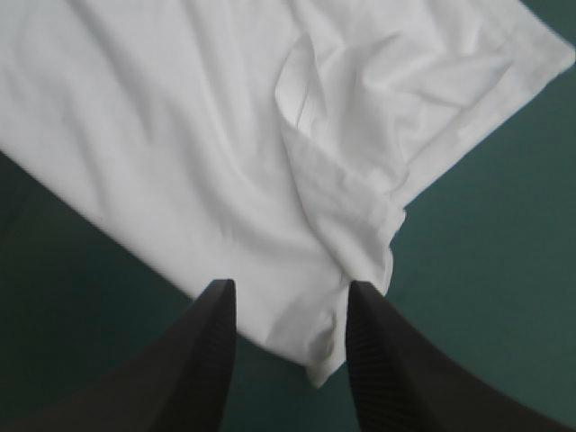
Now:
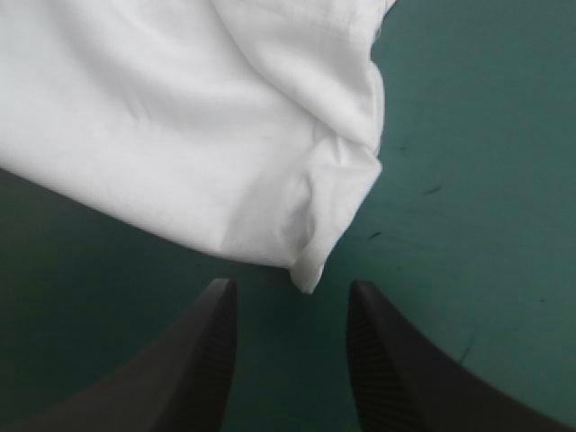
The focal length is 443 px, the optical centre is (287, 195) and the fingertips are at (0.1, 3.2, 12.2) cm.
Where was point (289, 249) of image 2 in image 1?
[310, 357]
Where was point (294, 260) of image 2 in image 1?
[312, 364]
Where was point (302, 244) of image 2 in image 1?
[321, 357]
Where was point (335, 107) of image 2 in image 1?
[359, 271]
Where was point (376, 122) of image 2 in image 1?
[384, 288]
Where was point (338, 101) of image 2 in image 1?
[362, 266]
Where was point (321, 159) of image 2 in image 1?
[344, 301]
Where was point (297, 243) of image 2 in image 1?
[316, 354]
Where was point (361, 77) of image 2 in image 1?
[380, 258]
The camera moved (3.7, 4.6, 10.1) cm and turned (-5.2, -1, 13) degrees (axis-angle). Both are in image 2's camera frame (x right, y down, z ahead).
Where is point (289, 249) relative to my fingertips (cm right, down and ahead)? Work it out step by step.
Match in image 1: (310, 357)
Lens distortion: small
Without the rotation = (310, 357) rotated by (5.2, 1, -13) degrees = (347, 303)
Parallax in x = 347 − 289 = 58 px
Pixels from centre = 347 − 287 = 60 px
Depth = (focal length × move right − pixels from centre × move ahead) ÷ parallax = (443 × 3.7 − 60 × 10.1) ÷ 58 = (1639.1 − 606) ÷ 58 = 1033.1 ÷ 58 = 17.8 cm
Right of the camera = (x − centre x) × depth ÷ focal length = (289 − 287) × 17.8 ÷ 443 = 0.1 cm
Down from the camera = (y − centre y) × depth ÷ focal length = (249 − 195) × 17.8 ÷ 443 = 2.2 cm
Offset = (right, down, depth) − fingertips = (0.1, 2.2, 17.8) − (0.1, 3.2, 12.2) = (0.0, -1.0, 5.6) cm
Is that point where the fingertips would close? no
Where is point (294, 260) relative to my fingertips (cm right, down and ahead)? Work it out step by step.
Match in image 1: (312, 364)
Lens distortion: small
Without the rotation = (312, 364) rotated by (5.2, 1, -13) degrees = (351, 310)
Parallax in x = 351 − 294 = 57 px
Pixels from centre = 351 − 287 = 64 px
Depth = (focal length × move right − pixels from centre × move ahead) ÷ parallax = (443 × 3.7 − 64 × 10.1) ÷ 57 = (1639.1 − 646.4) ÷ 57 = 992.7 ÷ 57 = 17.4 cm
Right of the camera = (x − centre x) × depth ÷ focal length = (294 − 287) × 17.4 ÷ 443 = 0.3 cm
Down from the camera = (y − centre y) × depth ÷ focal length = (260 − 195) × 17.4 ÷ 443 = 2.6 cm
Offset = (right, down, depth) − fingertips = (0.3, 2.6, 17.4) − (0.1, 3.2, 12.2) = (0.2, -0.6, 5.2) cm
Is that point where the fingertips would close? no
